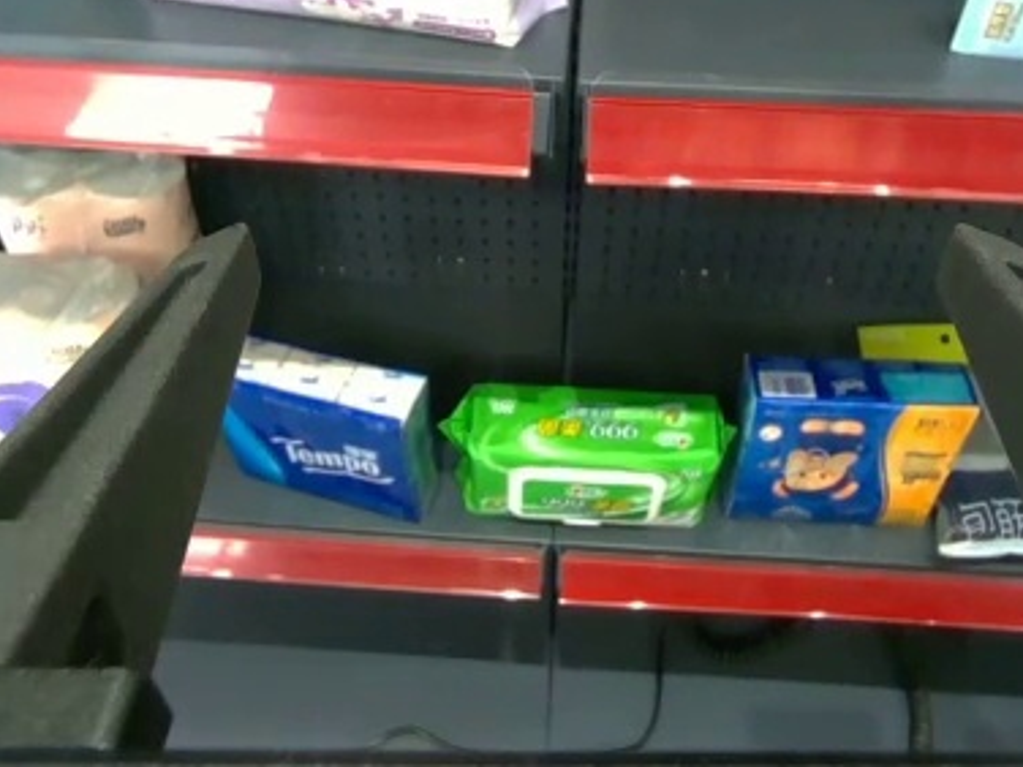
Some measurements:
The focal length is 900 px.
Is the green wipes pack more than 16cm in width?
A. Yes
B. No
B. No
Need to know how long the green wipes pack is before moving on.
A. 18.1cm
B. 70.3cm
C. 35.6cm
A. 18.1cm
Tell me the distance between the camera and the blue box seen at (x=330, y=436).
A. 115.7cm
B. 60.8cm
B. 60.8cm
